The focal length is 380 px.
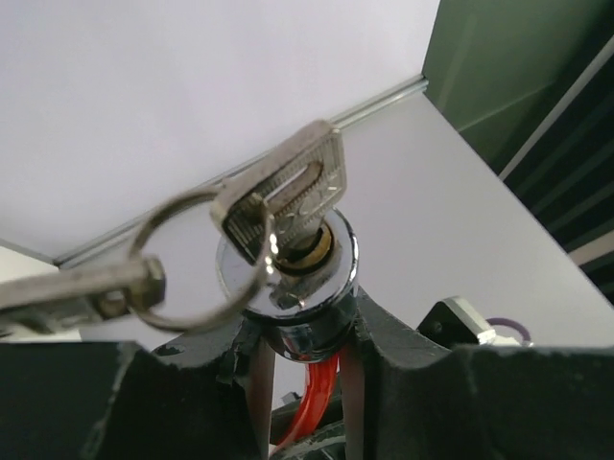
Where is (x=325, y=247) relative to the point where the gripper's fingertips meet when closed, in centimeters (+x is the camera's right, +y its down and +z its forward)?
(0.4, -1.5, -6.1)

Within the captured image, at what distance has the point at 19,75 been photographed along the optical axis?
18.16 inches

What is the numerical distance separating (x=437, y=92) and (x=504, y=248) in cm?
68.9

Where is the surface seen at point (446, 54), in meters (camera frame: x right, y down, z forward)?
(0.407, -0.527, 1.092)

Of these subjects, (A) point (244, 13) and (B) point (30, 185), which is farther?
(B) point (30, 185)

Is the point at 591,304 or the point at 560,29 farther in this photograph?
the point at 560,29

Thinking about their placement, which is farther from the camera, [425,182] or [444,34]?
[444,34]

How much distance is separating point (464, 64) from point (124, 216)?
1085 millimetres

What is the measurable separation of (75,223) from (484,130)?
1.555 m

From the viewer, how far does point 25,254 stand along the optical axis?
0.699 m

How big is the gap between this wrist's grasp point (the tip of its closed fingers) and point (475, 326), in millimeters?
162

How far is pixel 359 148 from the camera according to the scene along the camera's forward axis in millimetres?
872

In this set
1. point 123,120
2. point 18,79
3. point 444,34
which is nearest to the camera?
point 18,79

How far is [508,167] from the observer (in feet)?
6.460

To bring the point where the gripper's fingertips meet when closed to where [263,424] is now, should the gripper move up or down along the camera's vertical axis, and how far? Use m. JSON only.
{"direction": "down", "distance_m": 0.031}

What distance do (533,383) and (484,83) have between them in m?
1.529

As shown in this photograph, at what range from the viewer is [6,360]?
33mm

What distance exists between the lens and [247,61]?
0.622 metres

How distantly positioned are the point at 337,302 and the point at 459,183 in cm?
81.6

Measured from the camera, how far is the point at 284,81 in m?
0.707

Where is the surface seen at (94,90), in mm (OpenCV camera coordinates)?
(-302, -203, 527)

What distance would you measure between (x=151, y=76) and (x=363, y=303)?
22.51 inches

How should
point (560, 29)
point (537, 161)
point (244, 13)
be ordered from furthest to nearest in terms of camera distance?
point (537, 161), point (560, 29), point (244, 13)

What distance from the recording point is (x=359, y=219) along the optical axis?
0.808m

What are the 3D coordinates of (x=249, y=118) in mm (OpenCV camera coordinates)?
(-114, -229, 743)

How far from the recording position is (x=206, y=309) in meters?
0.770

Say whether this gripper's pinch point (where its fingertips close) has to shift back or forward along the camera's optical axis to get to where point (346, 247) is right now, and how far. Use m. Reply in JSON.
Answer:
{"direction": "back", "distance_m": 0.059}
